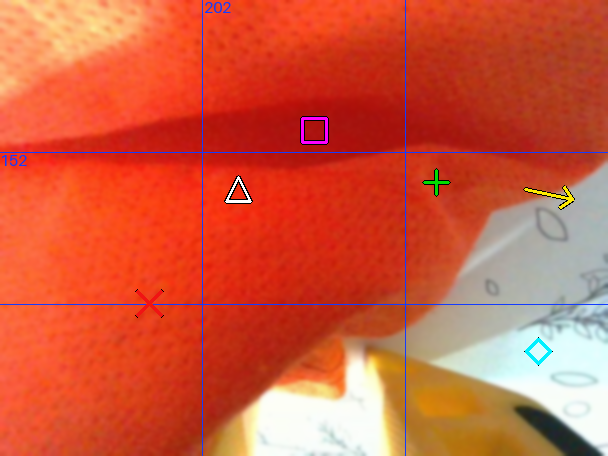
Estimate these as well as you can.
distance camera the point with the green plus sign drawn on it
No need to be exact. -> around 0.06 m
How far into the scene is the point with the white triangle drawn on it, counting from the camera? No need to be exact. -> around 0.06 m
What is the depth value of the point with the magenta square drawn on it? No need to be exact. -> around 0.06 m
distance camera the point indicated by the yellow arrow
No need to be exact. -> around 0.07 m
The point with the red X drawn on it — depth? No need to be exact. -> around 0.05 m
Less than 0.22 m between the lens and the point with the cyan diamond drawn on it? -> yes
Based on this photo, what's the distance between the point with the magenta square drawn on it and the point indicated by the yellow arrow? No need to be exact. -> around 0.05 m
